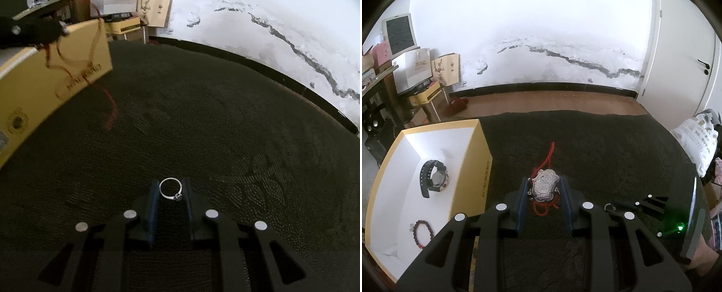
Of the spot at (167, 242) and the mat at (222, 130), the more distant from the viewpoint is the mat at (222, 130).
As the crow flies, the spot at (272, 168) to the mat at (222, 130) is 3.0 inches.
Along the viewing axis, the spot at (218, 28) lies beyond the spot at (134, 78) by 32.8 inches.
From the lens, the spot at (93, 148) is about 6.6 inches away.
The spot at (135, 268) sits 4.0 inches from the camera.
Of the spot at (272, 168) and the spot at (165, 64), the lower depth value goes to the spot at (272, 168).
